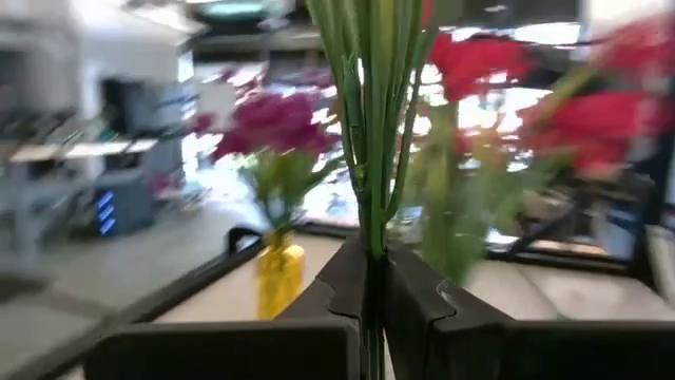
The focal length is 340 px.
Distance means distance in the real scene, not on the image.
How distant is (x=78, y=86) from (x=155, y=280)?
1.95 meters

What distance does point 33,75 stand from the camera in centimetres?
262.3

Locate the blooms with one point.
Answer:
[476, 63]

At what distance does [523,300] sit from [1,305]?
2.50m

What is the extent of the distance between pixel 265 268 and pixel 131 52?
3.71 meters

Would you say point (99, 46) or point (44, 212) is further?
point (99, 46)

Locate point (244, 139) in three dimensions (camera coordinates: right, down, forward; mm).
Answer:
(-99, -54, 348)

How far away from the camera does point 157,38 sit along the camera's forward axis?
3461 mm

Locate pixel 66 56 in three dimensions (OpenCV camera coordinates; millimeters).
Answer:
(-2282, -1136, 2813)

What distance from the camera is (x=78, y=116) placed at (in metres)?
2.87

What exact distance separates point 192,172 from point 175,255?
1516 mm

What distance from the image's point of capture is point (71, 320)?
1698 mm

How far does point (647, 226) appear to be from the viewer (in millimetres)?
619

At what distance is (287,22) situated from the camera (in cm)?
338.6

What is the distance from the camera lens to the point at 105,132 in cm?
301.1

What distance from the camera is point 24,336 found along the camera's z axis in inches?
62.06

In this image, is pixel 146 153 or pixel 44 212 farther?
pixel 146 153

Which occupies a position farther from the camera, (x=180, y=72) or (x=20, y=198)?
(x=180, y=72)
